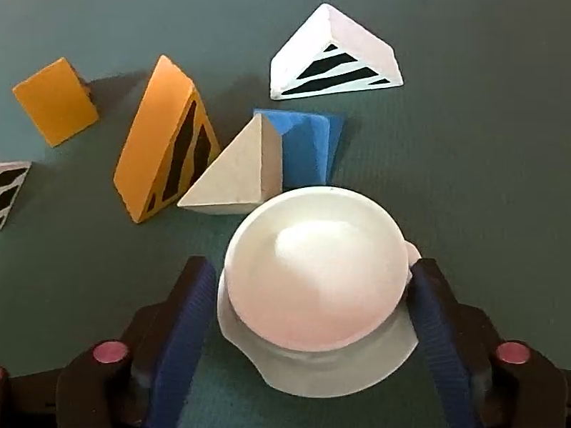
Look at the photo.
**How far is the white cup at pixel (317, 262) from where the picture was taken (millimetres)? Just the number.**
119

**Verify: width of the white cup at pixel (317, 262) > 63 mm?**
no

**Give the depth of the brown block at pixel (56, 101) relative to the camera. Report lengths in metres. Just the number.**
0.182

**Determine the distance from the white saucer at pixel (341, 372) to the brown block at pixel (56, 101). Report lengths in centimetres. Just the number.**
16.8

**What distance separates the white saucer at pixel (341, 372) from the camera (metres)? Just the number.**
0.110

